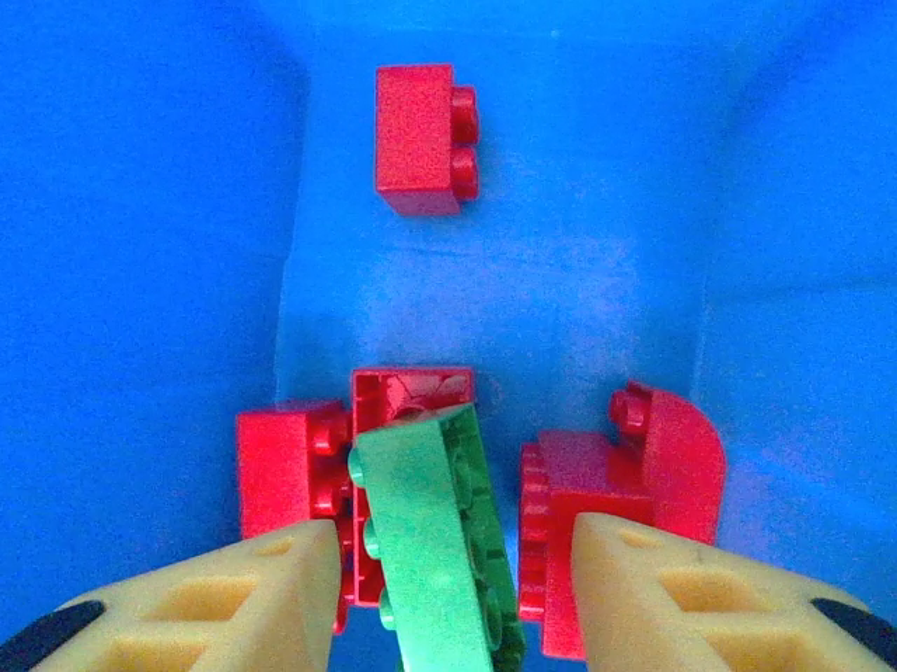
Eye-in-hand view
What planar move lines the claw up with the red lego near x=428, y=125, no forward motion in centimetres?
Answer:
0.6 to the left, 6.2 up
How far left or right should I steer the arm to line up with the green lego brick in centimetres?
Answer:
0.4 to the left
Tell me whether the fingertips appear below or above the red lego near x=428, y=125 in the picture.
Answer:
below
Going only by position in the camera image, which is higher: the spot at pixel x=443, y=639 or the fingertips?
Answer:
the fingertips
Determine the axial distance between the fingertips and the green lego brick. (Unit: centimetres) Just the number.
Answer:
1.4
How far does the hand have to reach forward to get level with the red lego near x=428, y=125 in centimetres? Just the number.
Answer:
7.4
